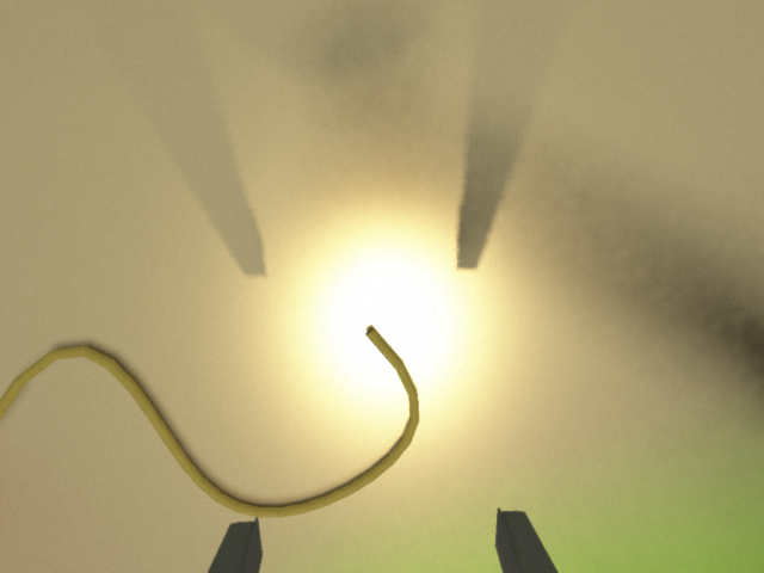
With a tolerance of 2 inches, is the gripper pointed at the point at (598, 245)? nope
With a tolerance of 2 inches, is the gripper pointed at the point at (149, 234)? nope
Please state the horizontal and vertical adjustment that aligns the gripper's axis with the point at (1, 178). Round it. left 5 inches and up 3 inches
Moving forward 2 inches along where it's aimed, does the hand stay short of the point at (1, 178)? yep
